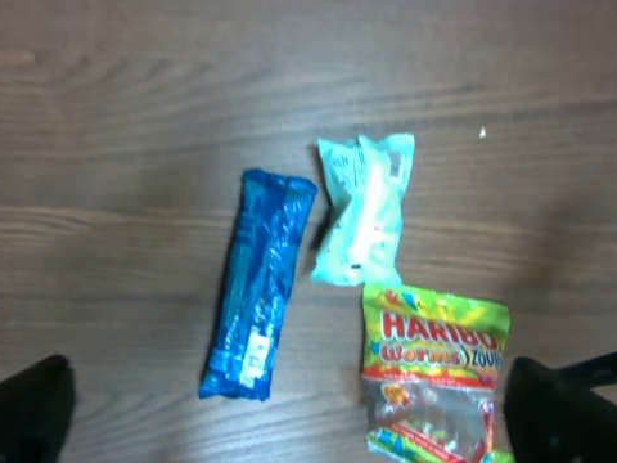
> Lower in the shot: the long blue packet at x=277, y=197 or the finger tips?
the finger tips
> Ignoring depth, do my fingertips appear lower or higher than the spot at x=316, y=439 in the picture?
higher
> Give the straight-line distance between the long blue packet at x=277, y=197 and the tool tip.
24.9cm
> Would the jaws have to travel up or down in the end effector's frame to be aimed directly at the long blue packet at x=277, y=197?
down
